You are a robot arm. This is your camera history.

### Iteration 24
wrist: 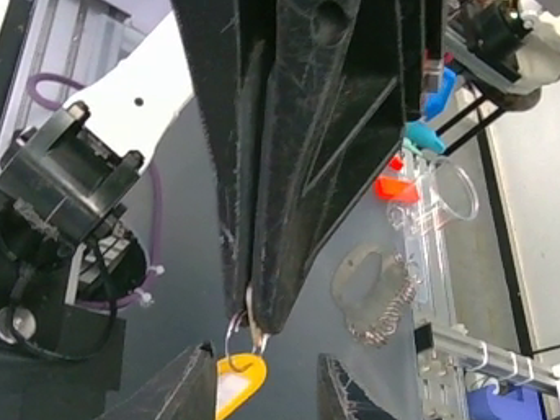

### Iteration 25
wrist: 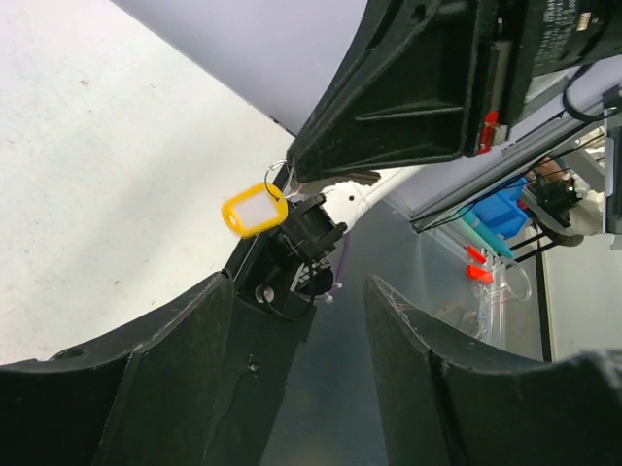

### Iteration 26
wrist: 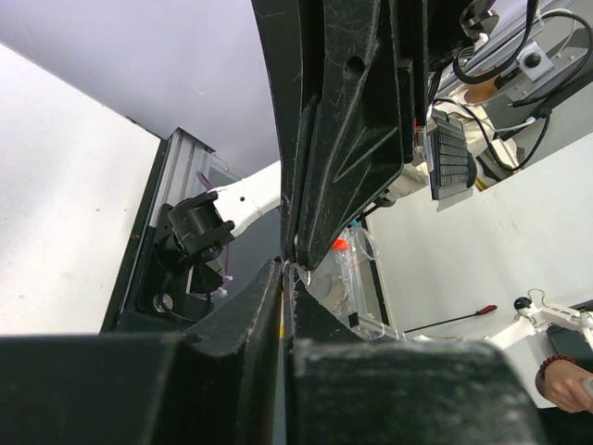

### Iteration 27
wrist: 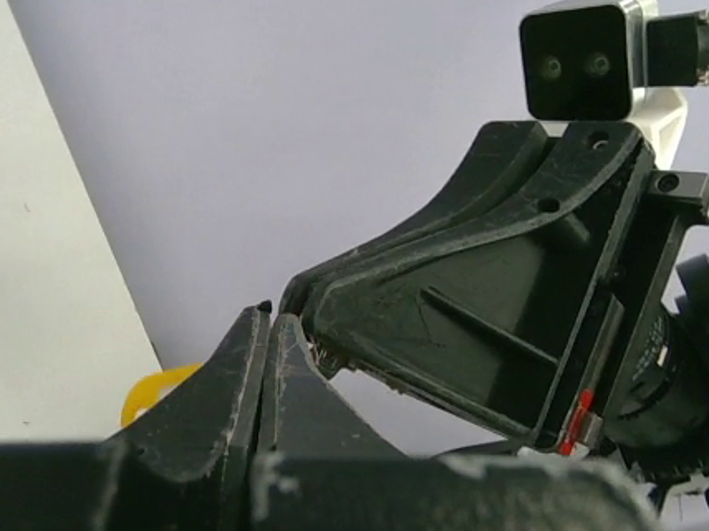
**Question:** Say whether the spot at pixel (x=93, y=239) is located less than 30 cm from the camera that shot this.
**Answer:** no

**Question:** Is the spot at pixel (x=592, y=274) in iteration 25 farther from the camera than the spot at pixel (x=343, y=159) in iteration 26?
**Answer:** yes

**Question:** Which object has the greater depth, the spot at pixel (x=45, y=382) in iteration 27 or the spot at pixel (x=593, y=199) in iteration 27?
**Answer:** the spot at pixel (x=45, y=382) in iteration 27

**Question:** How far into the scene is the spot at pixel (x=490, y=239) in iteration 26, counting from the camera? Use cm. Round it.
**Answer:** about 231 cm

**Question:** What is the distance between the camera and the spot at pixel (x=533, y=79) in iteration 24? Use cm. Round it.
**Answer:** about 142 cm

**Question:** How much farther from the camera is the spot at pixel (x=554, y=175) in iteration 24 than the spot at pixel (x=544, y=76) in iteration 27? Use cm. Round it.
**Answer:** 236 cm

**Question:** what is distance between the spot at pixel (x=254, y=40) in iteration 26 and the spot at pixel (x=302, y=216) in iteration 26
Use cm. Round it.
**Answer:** about 57 cm

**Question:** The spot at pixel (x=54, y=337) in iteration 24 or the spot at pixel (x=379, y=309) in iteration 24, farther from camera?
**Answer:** the spot at pixel (x=379, y=309) in iteration 24

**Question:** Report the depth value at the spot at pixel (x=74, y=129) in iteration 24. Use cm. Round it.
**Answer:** about 42 cm

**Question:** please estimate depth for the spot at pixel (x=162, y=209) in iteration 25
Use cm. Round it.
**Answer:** about 54 cm

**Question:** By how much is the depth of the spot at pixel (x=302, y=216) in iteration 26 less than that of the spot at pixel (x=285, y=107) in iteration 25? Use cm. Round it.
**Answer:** 61 cm

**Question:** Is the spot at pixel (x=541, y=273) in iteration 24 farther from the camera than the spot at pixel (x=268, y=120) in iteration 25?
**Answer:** yes

